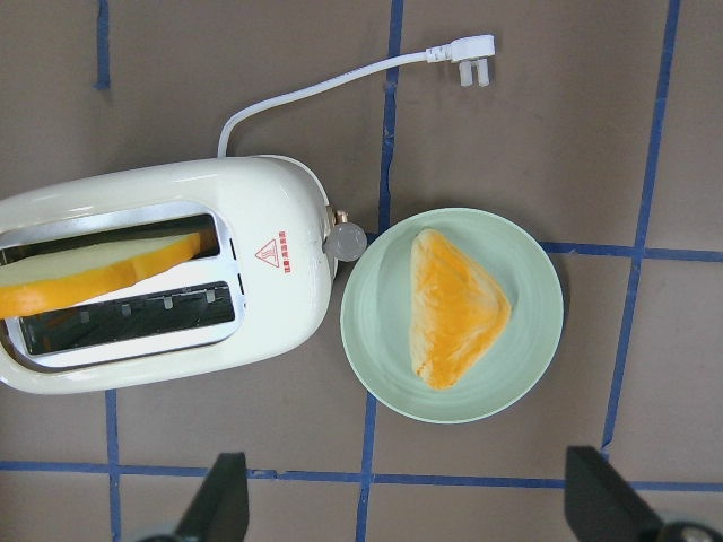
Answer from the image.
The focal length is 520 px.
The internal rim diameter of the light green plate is 0.191 meters.
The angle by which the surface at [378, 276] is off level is 17 deg.
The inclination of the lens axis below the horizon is 79 deg.
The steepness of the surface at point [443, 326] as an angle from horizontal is 8 deg.
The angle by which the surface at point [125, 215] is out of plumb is 71 deg.
